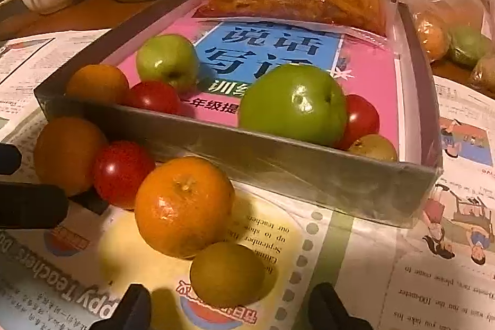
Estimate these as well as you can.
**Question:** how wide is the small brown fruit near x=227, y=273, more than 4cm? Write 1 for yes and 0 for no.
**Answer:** 0

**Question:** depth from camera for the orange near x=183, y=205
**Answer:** Roughly 11.7cm.

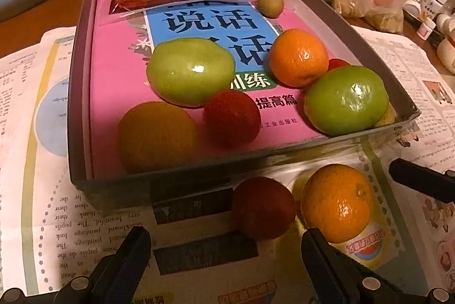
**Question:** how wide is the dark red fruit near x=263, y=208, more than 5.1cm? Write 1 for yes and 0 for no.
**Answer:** 0

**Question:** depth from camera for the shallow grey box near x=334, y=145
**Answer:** Roughly 12.6cm.

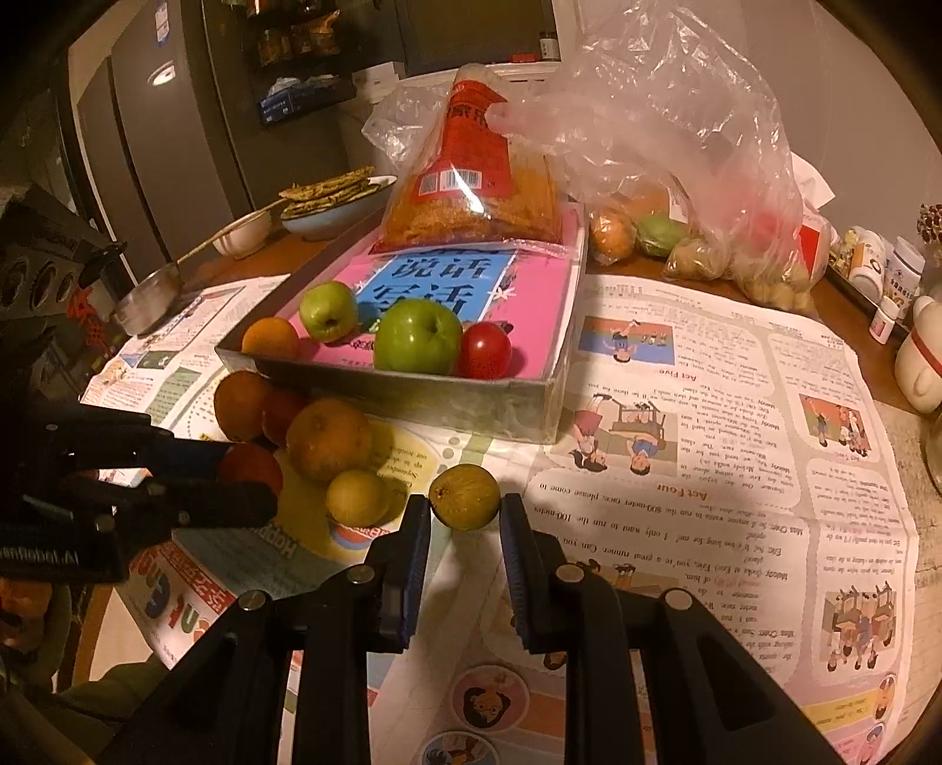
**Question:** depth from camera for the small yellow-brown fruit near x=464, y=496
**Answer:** Roughly 11.0cm.

